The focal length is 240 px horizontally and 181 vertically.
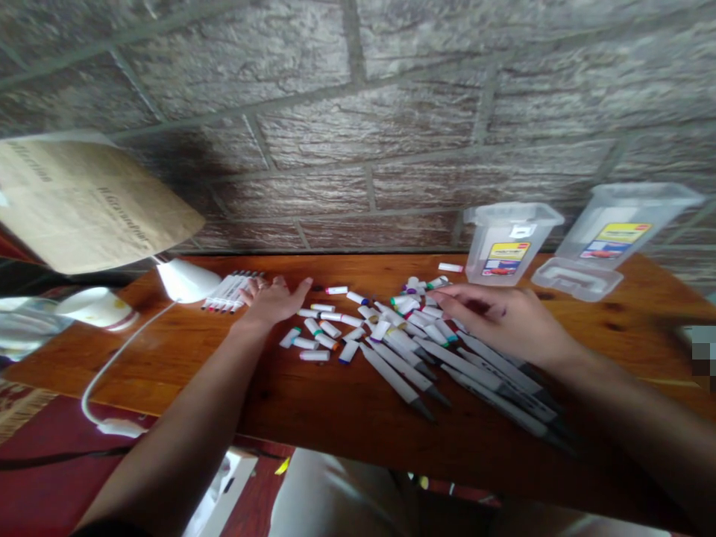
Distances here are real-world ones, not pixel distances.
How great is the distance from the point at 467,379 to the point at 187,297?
0.463 metres

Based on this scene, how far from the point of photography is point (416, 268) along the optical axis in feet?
1.454

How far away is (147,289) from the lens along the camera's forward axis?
478mm

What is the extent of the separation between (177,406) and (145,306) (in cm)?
32.7

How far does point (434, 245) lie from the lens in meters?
0.481

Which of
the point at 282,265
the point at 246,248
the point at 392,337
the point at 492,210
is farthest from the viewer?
the point at 246,248

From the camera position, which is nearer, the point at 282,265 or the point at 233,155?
the point at 233,155

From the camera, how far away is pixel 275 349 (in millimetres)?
317

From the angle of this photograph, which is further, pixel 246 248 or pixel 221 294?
pixel 246 248

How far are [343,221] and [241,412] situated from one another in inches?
15.96

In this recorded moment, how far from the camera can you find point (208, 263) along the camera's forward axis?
0.536 m

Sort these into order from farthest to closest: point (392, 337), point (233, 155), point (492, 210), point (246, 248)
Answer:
point (246, 248), point (233, 155), point (492, 210), point (392, 337)

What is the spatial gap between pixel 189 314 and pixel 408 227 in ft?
1.479

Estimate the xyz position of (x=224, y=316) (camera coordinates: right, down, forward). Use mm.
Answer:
(-226, 109, 386)

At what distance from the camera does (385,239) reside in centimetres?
48.2

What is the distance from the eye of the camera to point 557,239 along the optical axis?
42.4 centimetres

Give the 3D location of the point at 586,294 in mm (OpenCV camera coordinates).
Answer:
(304, 47, 340)

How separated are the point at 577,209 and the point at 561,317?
0.750 feet

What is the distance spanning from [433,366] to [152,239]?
1.305ft

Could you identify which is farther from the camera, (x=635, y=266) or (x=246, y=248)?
(x=246, y=248)

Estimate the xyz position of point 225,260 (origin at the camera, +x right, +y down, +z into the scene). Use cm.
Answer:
(-32.1, -2.6, 55.3)

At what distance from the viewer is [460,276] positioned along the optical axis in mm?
409

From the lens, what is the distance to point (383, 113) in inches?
12.22
